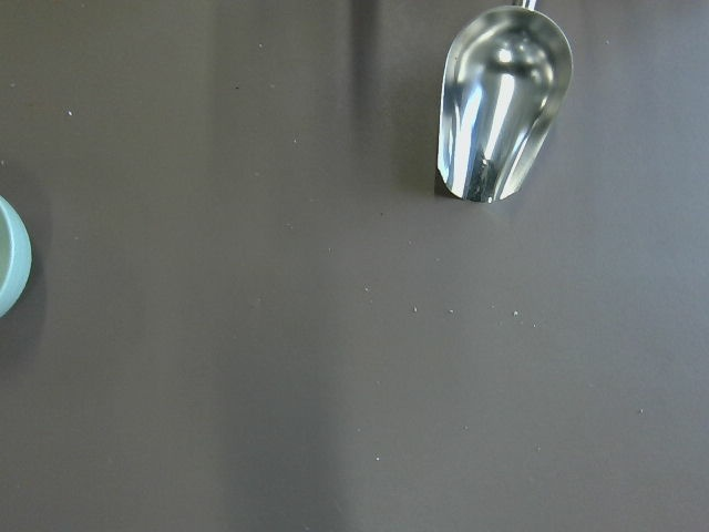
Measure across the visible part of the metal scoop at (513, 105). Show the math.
Real size ≈ 9.2 cm
Endpoints: (444, 77), (552, 121)
Apparent size = √((552 - 444)² + (121 - 77)²) = 117 px
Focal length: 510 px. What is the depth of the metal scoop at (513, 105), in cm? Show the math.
Distance from the camera = focal length × real size / apparent size = 510 × 9.2 / 117 = 40.1 cm
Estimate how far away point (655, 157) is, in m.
0.427
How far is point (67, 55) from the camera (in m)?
0.460
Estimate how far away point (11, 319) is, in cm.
43.4
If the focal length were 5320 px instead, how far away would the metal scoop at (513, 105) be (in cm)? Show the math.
Distance from the camera = focal length × real size / apparent size = 5320 × 9.2 / 117 = 418.3 cm
